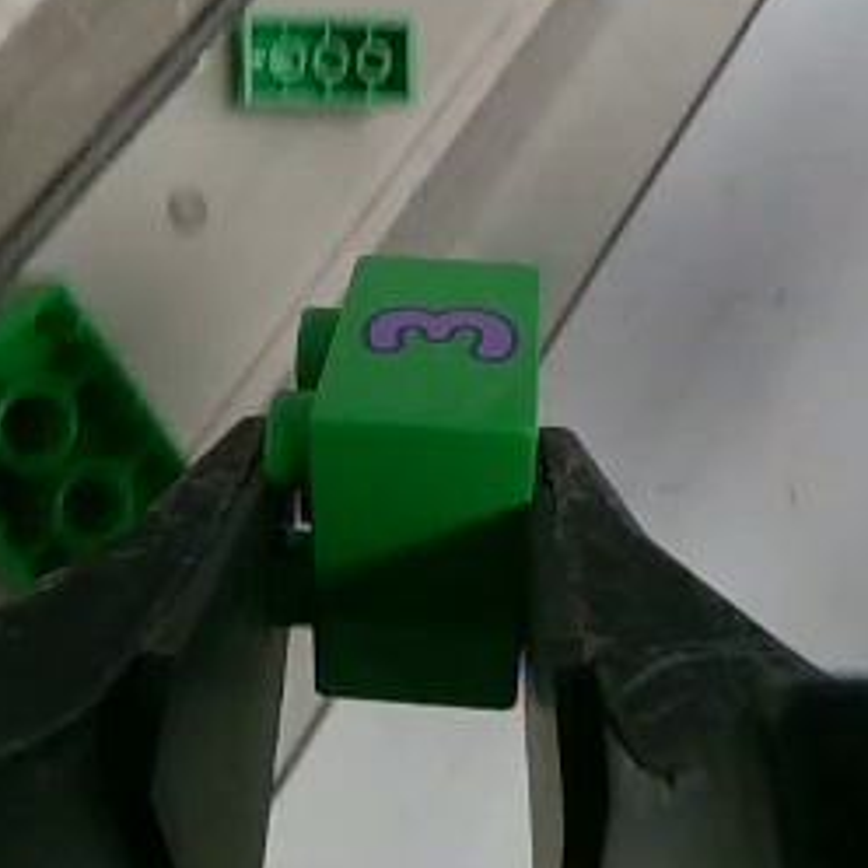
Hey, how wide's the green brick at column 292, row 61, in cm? 1.6 centimetres
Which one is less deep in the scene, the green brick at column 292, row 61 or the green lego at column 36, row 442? The green lego
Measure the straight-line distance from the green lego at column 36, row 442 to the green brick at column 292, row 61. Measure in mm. 87 millimetres
